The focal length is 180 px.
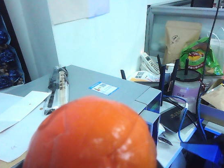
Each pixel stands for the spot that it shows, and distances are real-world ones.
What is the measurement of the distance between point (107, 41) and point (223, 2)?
1444 mm

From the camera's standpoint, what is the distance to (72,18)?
677mm

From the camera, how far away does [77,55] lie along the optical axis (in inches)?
29.44

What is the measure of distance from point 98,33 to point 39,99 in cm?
47.7

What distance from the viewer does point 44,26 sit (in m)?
0.656

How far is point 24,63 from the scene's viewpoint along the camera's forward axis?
0.629 m

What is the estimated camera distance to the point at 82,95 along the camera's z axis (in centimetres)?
43.5

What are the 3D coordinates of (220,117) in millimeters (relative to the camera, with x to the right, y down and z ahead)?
(402, 125, 692)

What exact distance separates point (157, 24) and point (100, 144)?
48.42 inches

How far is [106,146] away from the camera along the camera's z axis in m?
0.077

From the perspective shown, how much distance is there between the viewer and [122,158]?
0.253 ft

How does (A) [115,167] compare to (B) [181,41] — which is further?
(B) [181,41]

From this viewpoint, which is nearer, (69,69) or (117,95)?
(117,95)

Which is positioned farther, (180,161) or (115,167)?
(180,161)

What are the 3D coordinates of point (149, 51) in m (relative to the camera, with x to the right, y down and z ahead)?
(0.259, -0.223, 1.293)

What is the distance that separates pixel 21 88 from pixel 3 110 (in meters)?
0.102

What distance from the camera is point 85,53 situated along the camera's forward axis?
776 mm
